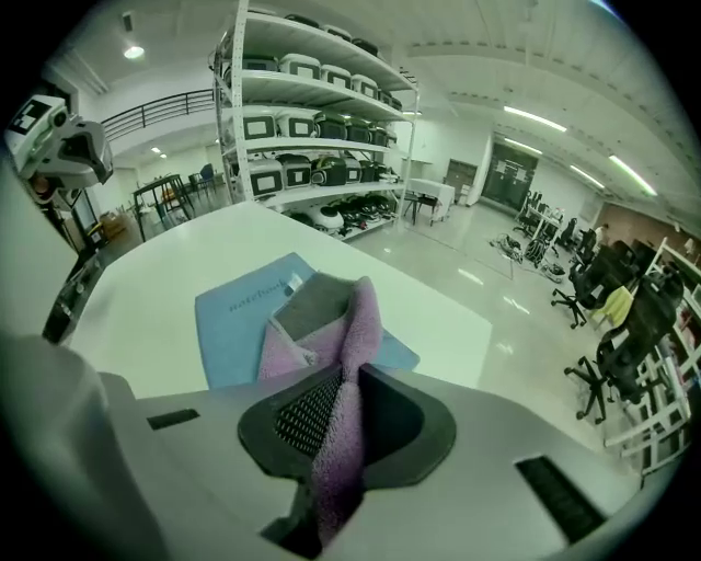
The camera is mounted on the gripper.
Operator: What is the depth value of the surface at column 266, row 236? Give it in m.
Robot: It's 0.314 metres away.
Operator: distance camera the surface at column 399, row 209
Give it in m.
Robot: Depth: 2.245 metres.
Operator: Pick the farther one: the surface at column 294, row 242 or the surface at column 250, row 215.
Robot: The surface at column 250, row 215 is the more distant one.
Operator: Compute the depth of the surface at column 302, row 400 in camera coordinates. Give it in m.
Robot: 0.071 metres or so.
Operator: How far away does the surface at column 428, row 371 sit from the point where this was shot? Give it in m.
Robot: The surface at column 428, row 371 sits about 0.129 metres away.
Operator: Distance from the surface at column 399, row 209 to the surface at column 266, row 236? Give it in m.
Robot: 2.316 metres or so.
Operator: I want to know how far the surface at column 457, row 347 is from the camera. Give it in m.
Robot: Approximately 0.148 metres.
Operator: How far does the surface at column 302, row 400 sit from the surface at column 457, row 347? Give it in m.
Robot: About 0.156 metres apart.
